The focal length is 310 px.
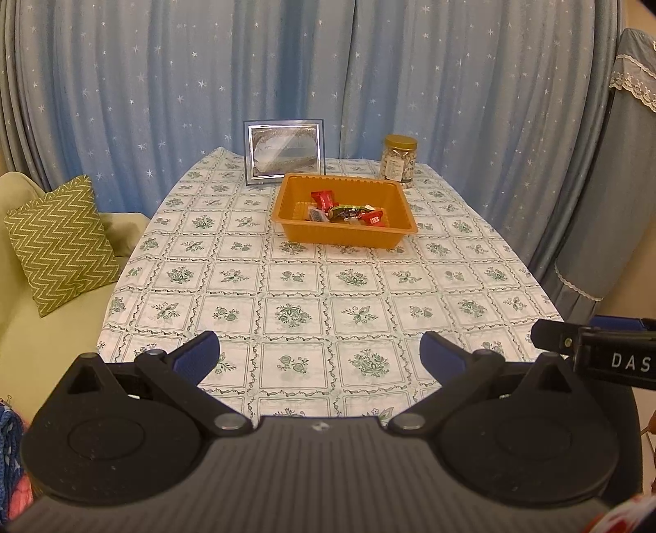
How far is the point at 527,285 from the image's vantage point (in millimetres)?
519

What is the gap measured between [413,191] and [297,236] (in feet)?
1.363

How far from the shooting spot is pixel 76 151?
89.2 centimetres

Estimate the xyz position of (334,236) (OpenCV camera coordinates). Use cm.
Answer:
(2.7, -4.3, 57.5)

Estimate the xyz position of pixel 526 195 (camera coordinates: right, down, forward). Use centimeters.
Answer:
(101.5, -31.6, 123.5)

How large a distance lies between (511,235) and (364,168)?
0.978 metres

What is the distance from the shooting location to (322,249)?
0.586 m

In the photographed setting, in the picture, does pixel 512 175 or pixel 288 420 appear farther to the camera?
pixel 512 175

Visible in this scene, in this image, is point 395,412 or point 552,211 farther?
point 552,211

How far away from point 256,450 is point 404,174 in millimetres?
840

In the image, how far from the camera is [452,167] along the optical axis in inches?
44.98

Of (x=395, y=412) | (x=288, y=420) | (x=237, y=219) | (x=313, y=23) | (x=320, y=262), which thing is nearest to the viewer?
(x=288, y=420)

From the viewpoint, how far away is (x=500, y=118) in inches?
36.65

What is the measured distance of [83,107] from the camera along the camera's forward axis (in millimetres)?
795

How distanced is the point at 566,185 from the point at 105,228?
2028 millimetres

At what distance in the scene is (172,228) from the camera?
605mm

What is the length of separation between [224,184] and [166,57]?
0.539m

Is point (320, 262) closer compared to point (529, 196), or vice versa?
point (320, 262)

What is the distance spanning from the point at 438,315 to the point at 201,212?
543 millimetres

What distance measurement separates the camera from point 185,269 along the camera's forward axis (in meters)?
0.510

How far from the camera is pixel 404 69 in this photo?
86.6cm

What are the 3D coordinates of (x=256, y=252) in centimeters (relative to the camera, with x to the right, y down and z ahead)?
(-11.9, -1.3, 56.3)

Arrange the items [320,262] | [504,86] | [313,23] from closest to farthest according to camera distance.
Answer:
1. [320,262]
2. [313,23]
3. [504,86]
